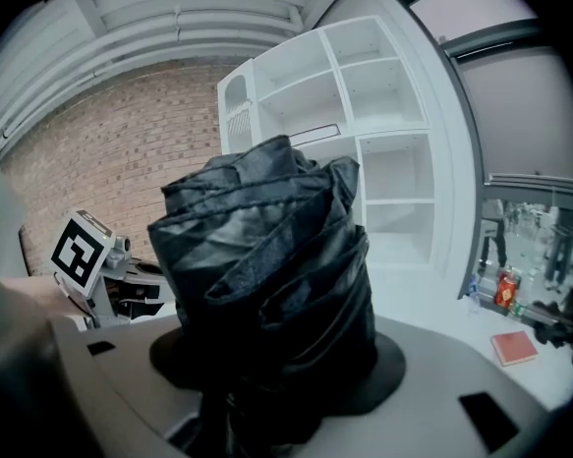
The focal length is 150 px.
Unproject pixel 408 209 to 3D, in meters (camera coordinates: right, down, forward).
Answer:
(0.637, -0.104, 0.661)

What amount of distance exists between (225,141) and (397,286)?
41.07 inches

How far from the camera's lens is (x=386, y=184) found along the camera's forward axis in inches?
26.40

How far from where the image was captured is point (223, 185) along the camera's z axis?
85mm

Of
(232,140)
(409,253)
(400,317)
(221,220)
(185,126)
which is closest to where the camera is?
(221,220)

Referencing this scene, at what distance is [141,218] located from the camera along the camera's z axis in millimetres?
814

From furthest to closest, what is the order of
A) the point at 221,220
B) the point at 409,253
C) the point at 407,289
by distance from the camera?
the point at 409,253, the point at 407,289, the point at 221,220

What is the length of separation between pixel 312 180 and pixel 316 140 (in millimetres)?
569

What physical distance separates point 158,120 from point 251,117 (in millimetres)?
828

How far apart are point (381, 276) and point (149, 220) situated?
1.40 m

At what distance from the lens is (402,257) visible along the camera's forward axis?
54.7 cm

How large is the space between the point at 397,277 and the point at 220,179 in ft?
1.87

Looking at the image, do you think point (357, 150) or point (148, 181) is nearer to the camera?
point (357, 150)

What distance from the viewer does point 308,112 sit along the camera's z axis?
735mm

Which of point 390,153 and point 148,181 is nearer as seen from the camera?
point 390,153

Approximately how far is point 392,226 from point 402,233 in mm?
89

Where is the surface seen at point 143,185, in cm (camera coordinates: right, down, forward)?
(-102.3, -33.0, 79.5)

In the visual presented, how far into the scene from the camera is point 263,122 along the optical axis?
2.159 ft

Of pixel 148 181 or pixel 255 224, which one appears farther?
pixel 148 181

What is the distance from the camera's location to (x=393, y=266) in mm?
495

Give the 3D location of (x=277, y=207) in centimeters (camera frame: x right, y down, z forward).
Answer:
(-0.5, -1.2, 8.5)

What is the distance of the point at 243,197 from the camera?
81 millimetres

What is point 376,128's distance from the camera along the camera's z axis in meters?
0.43
